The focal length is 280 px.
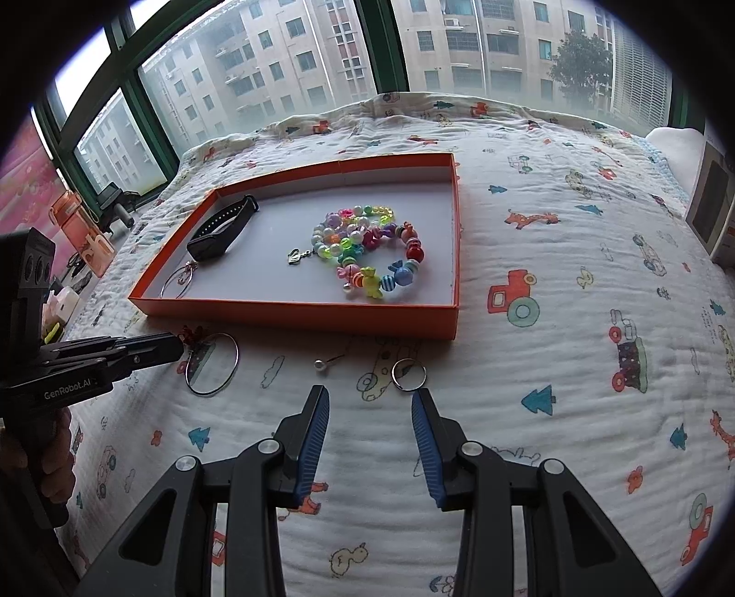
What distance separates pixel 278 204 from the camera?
28.9 centimetres

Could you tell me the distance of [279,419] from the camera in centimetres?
14.2

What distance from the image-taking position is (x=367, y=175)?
0.871ft

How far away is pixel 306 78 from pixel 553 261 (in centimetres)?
53.2

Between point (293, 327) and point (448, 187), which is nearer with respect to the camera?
point (293, 327)

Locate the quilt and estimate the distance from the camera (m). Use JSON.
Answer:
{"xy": [574, 368], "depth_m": 0.121}

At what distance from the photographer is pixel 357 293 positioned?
0.601ft

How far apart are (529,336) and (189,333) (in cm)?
23.2

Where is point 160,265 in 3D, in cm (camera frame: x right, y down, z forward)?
(-23.2, -5.8, 24.8)

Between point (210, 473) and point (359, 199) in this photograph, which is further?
point (359, 199)

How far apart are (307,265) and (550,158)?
31.0cm

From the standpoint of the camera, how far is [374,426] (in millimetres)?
131

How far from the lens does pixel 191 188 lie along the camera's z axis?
43.9 centimetres

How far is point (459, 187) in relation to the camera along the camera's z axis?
9.52 inches

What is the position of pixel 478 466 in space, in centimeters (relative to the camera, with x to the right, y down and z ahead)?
(3.0, 4.1, 6.5)

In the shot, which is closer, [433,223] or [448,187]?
[433,223]

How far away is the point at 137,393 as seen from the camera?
0.172m

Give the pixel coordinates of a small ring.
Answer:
(408, 368)

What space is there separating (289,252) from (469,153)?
242mm
